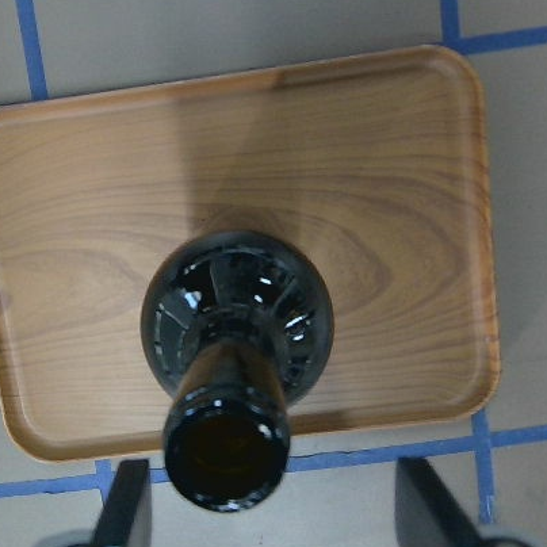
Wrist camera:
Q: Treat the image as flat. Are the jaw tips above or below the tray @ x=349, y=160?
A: Below
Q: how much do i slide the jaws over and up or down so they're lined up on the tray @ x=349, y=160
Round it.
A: Right: 6 cm, then up: 10 cm
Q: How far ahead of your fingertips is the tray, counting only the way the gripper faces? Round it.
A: 22 cm
